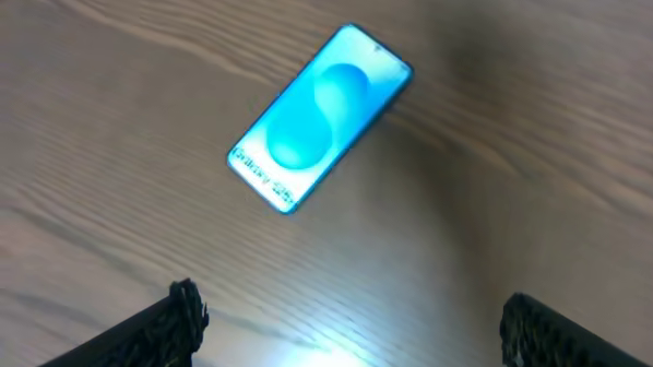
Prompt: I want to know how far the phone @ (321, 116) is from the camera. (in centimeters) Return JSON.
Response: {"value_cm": 29.2}

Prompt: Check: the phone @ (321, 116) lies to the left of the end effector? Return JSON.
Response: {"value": true}

